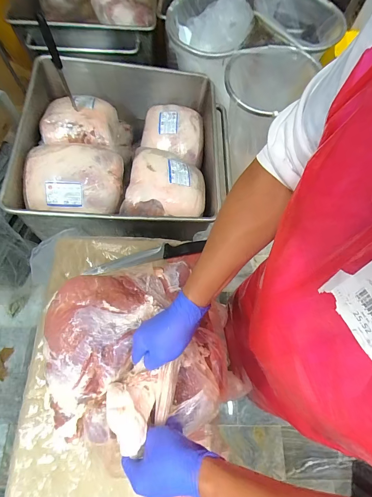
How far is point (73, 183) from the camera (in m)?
0.839
